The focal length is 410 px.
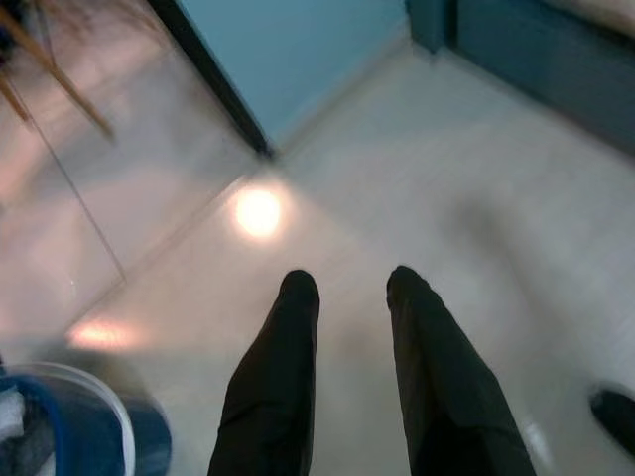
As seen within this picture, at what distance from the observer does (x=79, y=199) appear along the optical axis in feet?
3.480

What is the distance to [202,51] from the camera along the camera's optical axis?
65.0cm

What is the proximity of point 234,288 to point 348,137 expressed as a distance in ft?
1.342

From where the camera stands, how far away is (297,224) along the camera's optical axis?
853 millimetres

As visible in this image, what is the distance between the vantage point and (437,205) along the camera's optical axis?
2.631ft

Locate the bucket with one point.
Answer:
(139, 446)

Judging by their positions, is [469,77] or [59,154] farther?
[59,154]

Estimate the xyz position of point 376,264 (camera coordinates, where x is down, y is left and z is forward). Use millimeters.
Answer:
(52, -106, 783)

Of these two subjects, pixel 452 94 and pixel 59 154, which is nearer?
pixel 452 94

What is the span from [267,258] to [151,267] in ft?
0.934

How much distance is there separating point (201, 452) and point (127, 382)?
225 mm

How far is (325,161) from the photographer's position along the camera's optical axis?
890 mm

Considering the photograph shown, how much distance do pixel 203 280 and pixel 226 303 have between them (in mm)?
80

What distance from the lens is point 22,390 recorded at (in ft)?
2.059

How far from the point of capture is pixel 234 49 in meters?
0.677

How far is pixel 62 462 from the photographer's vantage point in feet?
1.717

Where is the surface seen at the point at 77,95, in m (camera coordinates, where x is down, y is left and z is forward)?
(-0.362, 0.622, 1.026)

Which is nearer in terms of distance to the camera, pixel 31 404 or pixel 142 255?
pixel 31 404
